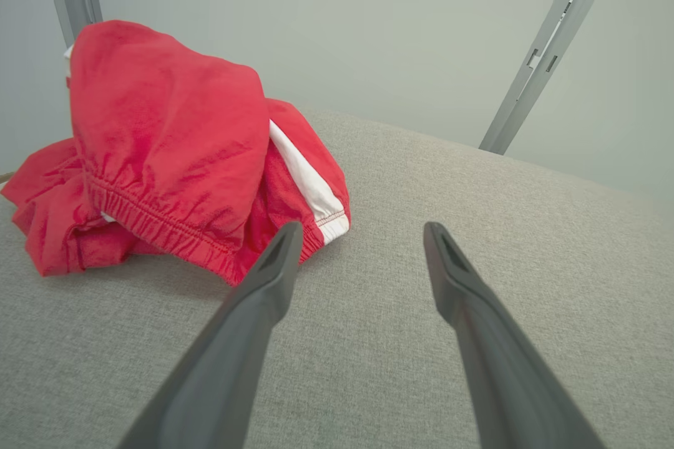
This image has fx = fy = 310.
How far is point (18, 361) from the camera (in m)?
0.15
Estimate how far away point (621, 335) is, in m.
0.24
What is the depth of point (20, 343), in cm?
15.9
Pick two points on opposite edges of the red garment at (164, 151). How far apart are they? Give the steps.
True size ≈ 22.7 cm
Endpoints: (48, 146), (333, 160)
Size in pixels = √((333 - 48)² + (160 - 146)²) = 285 px
